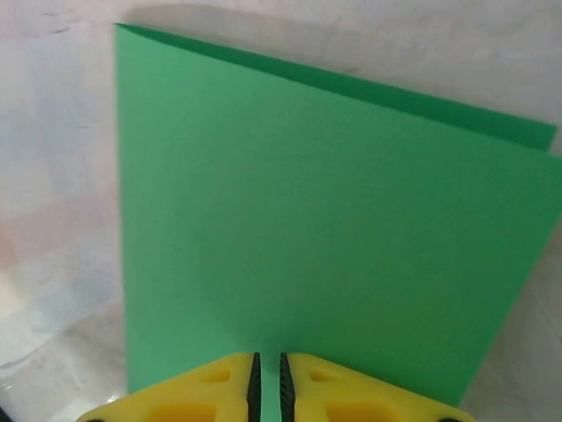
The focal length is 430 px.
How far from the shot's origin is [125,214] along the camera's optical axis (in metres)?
0.123

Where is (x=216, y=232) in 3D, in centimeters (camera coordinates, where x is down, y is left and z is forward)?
(0.5, 1.5, 9.9)

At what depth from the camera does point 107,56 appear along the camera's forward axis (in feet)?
0.357

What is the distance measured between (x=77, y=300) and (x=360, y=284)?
146 mm

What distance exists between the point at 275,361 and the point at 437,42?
0.238ft

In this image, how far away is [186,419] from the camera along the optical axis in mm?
69

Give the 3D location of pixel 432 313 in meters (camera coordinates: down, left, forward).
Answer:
(0.017, -0.025, 0.073)

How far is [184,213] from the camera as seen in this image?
10.4 cm

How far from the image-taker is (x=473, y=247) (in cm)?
6.6

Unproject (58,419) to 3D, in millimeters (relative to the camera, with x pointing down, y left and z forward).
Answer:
(138, 148, 274)

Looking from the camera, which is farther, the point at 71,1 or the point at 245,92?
the point at 71,1

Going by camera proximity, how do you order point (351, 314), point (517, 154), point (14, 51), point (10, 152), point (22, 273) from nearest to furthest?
point (517, 154) < point (351, 314) < point (14, 51) < point (10, 152) < point (22, 273)

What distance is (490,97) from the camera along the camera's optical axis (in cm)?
6.2

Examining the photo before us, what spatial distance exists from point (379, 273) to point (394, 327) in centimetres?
1.1

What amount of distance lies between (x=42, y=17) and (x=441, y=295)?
12.8cm

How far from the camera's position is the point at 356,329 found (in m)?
0.082

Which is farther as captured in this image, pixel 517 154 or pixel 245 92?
pixel 245 92

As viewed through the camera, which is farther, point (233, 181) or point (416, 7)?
point (233, 181)

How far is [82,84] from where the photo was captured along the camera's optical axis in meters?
0.120

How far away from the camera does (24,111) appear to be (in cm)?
14.7

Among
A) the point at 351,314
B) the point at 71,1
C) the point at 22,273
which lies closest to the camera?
the point at 351,314

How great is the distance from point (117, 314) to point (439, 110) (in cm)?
13.9

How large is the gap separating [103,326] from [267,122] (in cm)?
13.3
